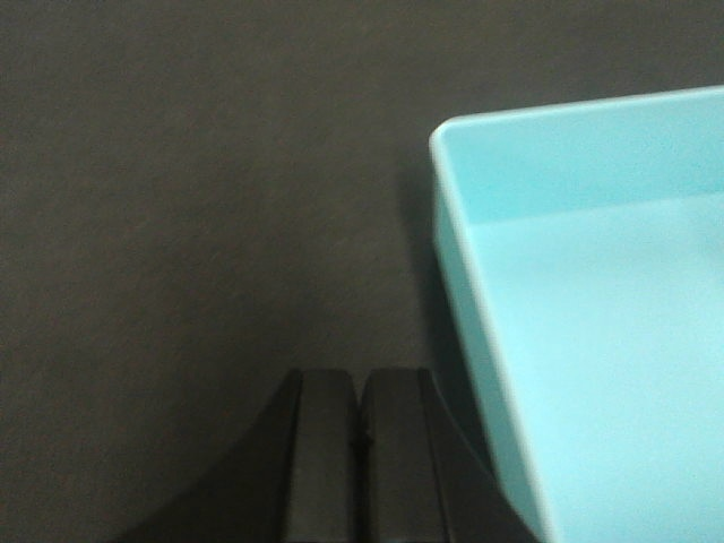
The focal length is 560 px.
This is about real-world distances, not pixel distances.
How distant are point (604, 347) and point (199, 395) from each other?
0.246m

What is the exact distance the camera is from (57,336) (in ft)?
1.141

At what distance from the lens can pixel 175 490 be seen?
1.007ft

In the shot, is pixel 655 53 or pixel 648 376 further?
pixel 655 53

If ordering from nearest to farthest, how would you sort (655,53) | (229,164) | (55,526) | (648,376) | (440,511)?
1. (440,511)
2. (55,526)
3. (648,376)
4. (229,164)
5. (655,53)

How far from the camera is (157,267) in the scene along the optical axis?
372 mm

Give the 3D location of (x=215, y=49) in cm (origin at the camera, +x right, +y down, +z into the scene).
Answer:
(-11.2, -16.7, 47.3)

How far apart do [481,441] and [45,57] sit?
0.447m

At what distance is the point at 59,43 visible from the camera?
475 millimetres

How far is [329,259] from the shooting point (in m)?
0.375

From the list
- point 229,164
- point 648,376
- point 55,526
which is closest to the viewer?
point 55,526

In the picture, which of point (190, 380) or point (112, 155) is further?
point (112, 155)

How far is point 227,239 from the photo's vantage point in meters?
0.383

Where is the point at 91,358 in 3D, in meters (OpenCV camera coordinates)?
(-0.156, 0.067, 0.341)

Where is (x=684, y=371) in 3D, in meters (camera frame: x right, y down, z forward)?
(0.200, 0.074, 0.337)

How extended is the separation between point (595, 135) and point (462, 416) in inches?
6.99

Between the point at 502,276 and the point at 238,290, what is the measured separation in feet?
0.571

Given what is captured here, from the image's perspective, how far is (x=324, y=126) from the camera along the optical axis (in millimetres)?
433

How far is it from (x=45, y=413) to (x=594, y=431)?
1.031ft

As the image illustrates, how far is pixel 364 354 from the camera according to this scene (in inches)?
13.49

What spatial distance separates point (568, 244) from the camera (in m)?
0.379

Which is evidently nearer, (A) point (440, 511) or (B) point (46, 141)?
(A) point (440, 511)
